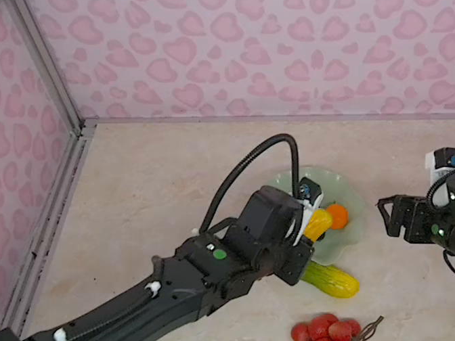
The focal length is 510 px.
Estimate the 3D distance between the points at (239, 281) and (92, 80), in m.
0.79
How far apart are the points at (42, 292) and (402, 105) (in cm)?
89.3
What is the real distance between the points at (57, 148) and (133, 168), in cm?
21.4
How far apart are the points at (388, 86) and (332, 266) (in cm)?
48.0
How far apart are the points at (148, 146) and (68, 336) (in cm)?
78.3
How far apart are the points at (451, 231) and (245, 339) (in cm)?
41.9
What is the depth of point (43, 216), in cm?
111.8
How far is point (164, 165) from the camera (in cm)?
115.0
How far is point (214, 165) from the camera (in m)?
1.15
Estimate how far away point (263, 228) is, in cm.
61.1
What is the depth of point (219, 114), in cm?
126.3
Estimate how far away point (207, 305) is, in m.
0.56
